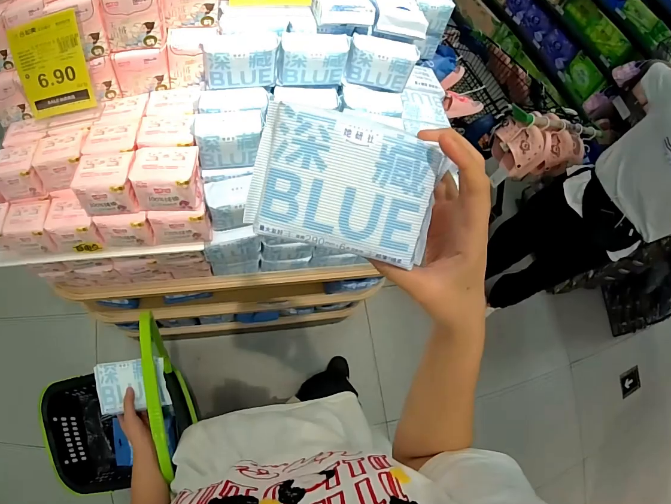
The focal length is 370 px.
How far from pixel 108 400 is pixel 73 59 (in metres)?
0.581

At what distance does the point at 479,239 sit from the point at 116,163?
1.683 feet

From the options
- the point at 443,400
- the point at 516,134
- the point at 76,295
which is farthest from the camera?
the point at 516,134

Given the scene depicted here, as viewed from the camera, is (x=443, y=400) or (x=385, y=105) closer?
(x=443, y=400)

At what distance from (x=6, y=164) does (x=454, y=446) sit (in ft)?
2.662

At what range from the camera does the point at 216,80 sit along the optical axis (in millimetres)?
536

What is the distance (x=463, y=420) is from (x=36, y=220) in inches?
28.62

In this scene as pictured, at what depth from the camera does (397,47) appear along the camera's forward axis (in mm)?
571

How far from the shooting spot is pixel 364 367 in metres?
1.461

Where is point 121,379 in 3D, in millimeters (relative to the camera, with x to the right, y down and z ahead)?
(-367, 218, 530)

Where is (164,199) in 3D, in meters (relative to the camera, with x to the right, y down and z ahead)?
(-0.259, -0.082, 0.516)

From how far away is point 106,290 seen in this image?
0.811m

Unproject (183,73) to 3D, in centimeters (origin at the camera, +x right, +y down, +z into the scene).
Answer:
(-26.3, -32.2, 56.0)

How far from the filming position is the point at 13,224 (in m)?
0.485

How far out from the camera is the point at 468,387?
1.081 ft

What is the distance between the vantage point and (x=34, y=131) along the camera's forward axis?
485 millimetres

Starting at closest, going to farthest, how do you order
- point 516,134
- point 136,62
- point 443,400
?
1. point 443,400
2. point 136,62
3. point 516,134

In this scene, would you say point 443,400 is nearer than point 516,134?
Yes

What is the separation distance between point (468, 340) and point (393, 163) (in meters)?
0.168

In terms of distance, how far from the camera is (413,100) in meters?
0.683

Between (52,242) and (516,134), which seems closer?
(52,242)

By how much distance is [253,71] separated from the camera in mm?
535

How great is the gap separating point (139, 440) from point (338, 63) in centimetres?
69.8
